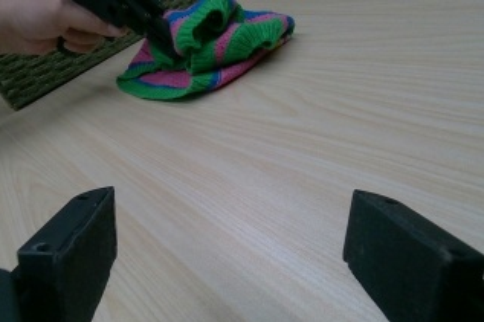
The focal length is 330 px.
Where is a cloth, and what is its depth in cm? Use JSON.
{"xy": [226, 35], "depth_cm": 29.2}
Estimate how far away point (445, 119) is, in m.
0.185
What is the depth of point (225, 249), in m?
0.169
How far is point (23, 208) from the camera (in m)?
0.257
